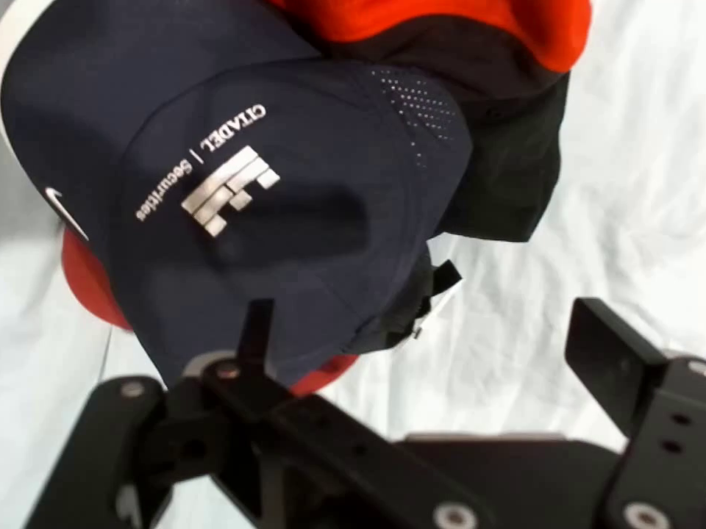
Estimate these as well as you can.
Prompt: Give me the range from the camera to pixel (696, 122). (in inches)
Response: approx. 18.4 in

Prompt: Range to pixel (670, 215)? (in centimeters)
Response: approx. 50.3 cm

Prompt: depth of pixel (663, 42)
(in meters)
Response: approx. 0.422 m

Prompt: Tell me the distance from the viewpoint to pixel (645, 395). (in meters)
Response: approx. 0.128 m

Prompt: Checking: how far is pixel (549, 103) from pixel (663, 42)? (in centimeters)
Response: approx. 17.1 cm

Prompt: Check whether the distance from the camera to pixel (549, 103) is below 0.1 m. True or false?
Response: false

